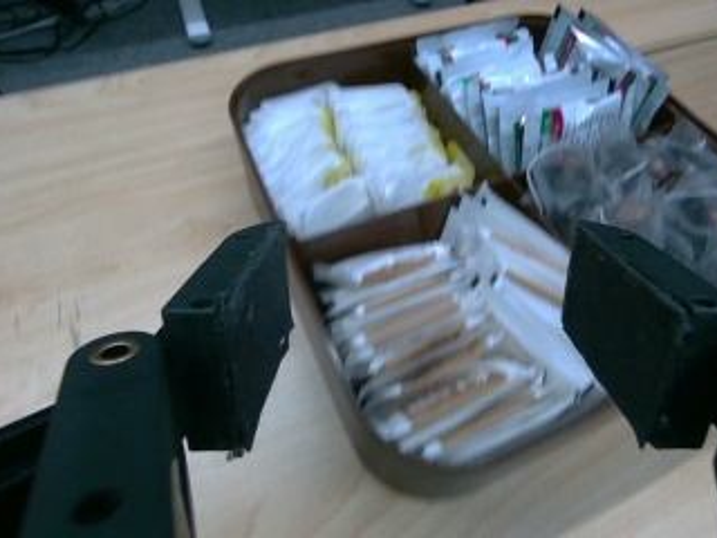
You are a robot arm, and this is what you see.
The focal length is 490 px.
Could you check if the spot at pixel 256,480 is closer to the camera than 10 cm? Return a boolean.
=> False
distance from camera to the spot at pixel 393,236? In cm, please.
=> 25.2 cm.
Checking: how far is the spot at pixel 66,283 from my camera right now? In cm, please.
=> 28.4 cm.
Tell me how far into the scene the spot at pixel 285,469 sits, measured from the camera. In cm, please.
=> 22.5 cm.
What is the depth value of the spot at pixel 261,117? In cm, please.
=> 29.7 cm.
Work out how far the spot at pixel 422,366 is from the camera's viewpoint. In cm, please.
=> 19.7 cm.
